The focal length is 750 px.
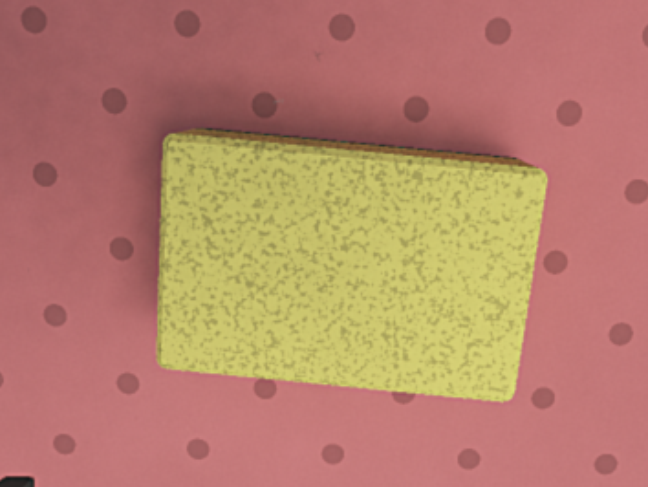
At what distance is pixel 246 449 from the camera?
0.274 meters

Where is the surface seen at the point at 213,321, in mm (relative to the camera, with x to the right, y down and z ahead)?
(-33, 23, 225)

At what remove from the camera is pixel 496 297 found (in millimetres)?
218

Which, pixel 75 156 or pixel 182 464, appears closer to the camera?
pixel 75 156

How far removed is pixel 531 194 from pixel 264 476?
14.3 cm

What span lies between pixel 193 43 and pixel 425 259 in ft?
0.339

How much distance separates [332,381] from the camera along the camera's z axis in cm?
22.7

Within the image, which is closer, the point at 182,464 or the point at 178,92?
the point at 178,92

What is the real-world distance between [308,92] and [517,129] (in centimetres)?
6.9

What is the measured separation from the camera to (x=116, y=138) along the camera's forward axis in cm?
25.4

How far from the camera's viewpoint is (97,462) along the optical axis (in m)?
0.279

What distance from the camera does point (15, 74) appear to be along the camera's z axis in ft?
0.828

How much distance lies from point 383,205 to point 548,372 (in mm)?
95

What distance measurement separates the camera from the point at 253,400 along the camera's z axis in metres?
0.270

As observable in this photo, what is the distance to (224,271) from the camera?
0.729 feet

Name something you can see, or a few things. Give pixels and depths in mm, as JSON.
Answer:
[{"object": "sponge", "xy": [345, 262], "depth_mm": 219}]

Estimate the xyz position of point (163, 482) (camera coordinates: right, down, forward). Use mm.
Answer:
(-59, 89, 279)
